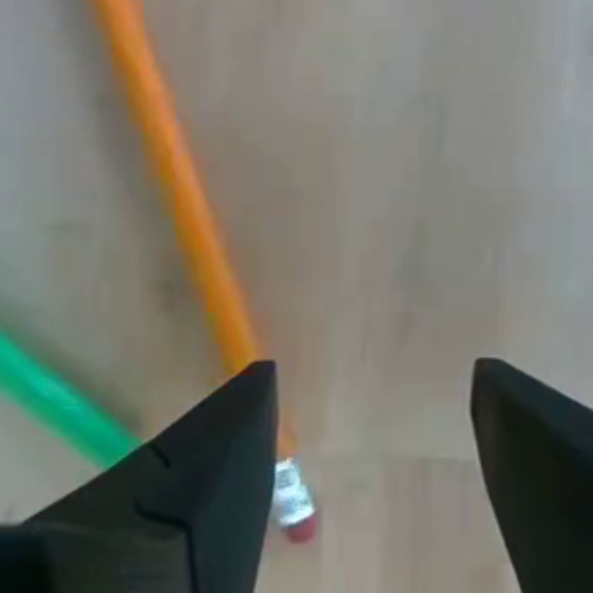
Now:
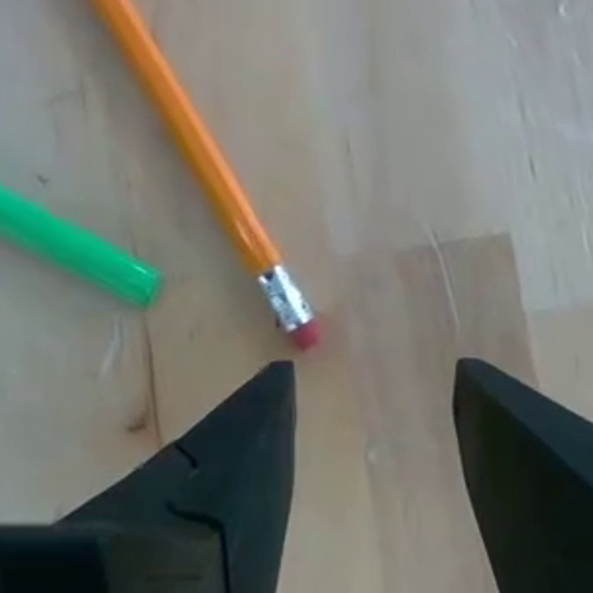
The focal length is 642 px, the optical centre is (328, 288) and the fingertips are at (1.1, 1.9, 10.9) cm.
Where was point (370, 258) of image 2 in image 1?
[365, 458]
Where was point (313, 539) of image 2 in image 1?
out of view
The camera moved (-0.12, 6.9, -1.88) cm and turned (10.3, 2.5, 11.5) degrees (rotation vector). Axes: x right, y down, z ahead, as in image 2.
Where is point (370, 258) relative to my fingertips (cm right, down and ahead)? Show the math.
Match in image 1: (365, 458)
Lens distortion: small
With the camera's turn undone = (365, 458) rotated by (-10.3, -2.5, -11.5) degrees = (386, 579)
Shift in y = 579 − 258 = 321 px
Pixels from centre = 579 − 288 = 291 px
Depth = (focal length × move down − pixels from centre × move ahead) ÷ shift = (642 × 6.9 − 291 × (-1.88)) ÷ 321 = (4429.8 − (-547.08)) ÷ 321 = 4976.88 ÷ 321 = 15.5 cm
Right of the camera = (x − centre x) × depth ÷ focal length = (370 − 328) × 15.5 ÷ 642 = 1.0 cm
Down from the camera = (y − centre y) × depth ÷ focal length = (258 − 288) × 15.5 ÷ 642 = -0.7 cm
From the fingertips = (right, down, depth) − fingertips = (1.0, -0.7, 15.5) − (1.1, 1.9, 10.9) = (-0.1, -2.6, 4.6) cm
Would closing now pinch that exact spot? no
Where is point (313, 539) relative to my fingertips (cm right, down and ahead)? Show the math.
Match in image 1: out of view, so can't triangulate
Estimated depth ≈ 14.8 cm
Right of the camera = (x − centre x) × depth ÷ focal length = (313 − 328) × 14.8 ÷ 642 = -0.3 cm
Down from the camera = (y − centre y) × depth ÷ focal length = (539 − 288) × 14.8 ÷ 642 = 5.8 cm
From the fingertips = (right, down, depth) − fingertips = (-0.3, 5.8, 14.8) − (1.1, 1.9, 10.9) = (-1.4, 3.9, 3.9) cm
Would closing now pinch that exact spot? no
